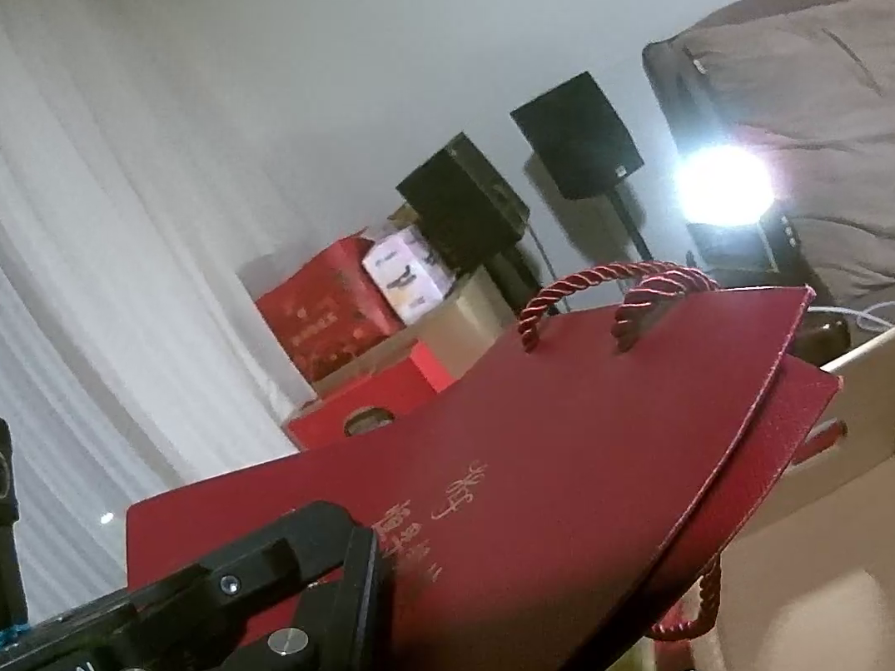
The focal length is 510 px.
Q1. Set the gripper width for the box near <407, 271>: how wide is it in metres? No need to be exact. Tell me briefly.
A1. About 0.13 metres, judging by the image.

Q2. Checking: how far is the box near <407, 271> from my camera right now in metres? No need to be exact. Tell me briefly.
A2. Its depth is about 0.97 metres.

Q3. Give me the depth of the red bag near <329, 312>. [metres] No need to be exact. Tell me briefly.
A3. 0.99 metres from the camera.

